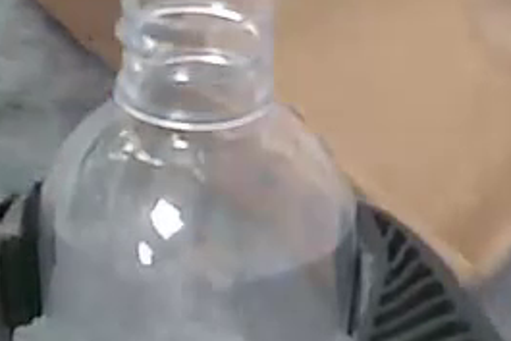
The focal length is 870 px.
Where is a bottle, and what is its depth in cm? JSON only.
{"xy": [195, 214], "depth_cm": 11.7}
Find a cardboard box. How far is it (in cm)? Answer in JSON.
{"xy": [465, 147], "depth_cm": 30.4}
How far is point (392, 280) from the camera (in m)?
0.11
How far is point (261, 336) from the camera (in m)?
0.12
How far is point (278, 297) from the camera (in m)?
0.12
